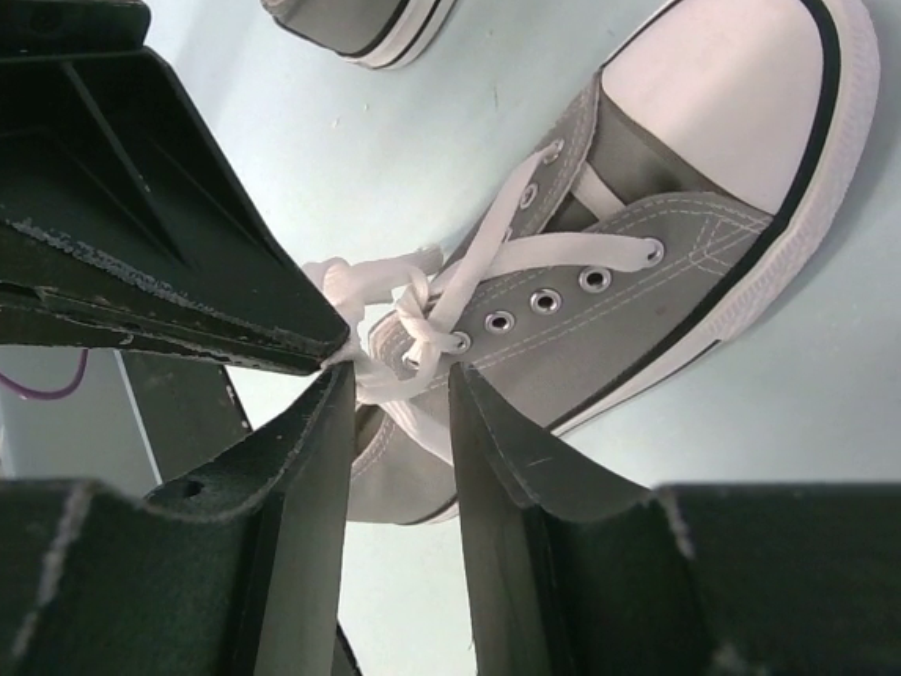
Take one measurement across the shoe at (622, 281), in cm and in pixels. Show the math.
Physical size ≈ 8.4 cm
Edge pixels: (530, 156), (684, 365)
Apparent size = √((684 − 530)² + (365 − 156)²) = 260 px
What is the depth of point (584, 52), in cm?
24.5
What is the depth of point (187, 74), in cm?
47.9
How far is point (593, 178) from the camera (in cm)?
19.0
